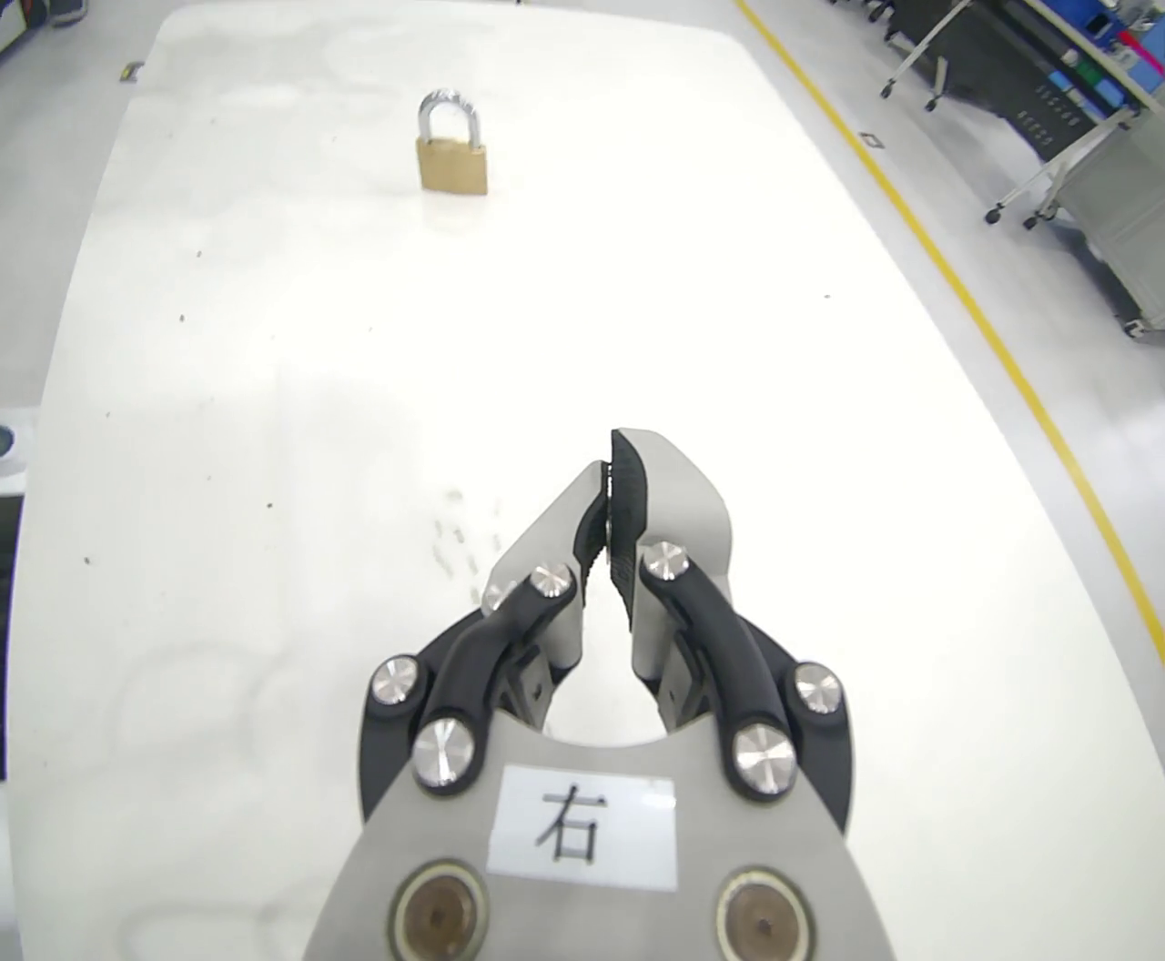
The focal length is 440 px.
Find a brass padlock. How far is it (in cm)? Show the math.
Pixel: (450, 165)
Edges: (417, 141), (480, 141)
Span in the image = 480 - 417 = 63 px
Actual span ≈ 4.0 cm
Depth = focal length · actual span / span in the image = 440 · 4.0 / 63 = 27.9 cm
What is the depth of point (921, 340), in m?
0.341
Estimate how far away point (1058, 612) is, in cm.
26.0
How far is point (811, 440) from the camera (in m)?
0.276
